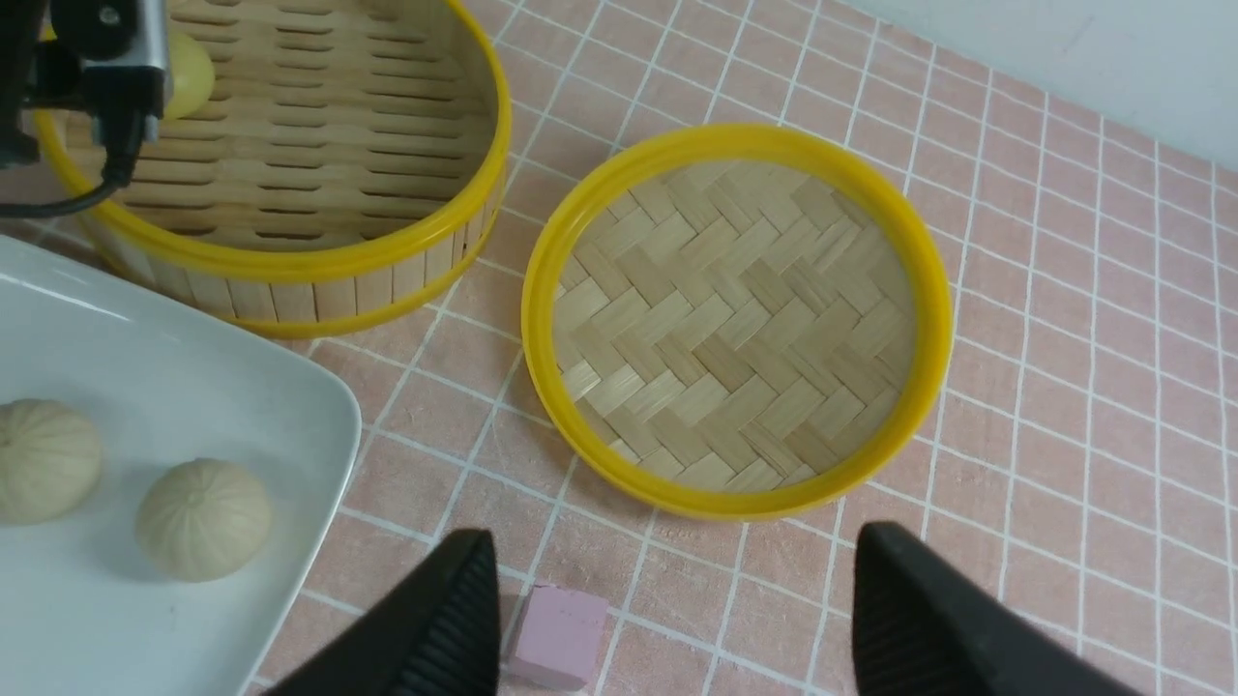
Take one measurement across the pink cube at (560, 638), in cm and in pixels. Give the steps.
Actual size ≈ 3.5 cm
Edge pixels: (519, 627), (598, 648)
Size in the image = sqrt((598 - 519)^2 + (648 - 627)^2) = 82 px
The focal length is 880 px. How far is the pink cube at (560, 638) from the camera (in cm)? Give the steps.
Depth = focal length * actual size / size in the image = 880 * 3.5 / 82 = 37.6 cm
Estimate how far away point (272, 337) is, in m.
0.45
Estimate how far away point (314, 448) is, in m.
0.42
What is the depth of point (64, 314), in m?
0.42
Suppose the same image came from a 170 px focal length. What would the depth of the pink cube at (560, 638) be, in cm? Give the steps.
Depth = focal length * actual size / size in the image = 170 * 3.5 / 82 = 7.3 cm
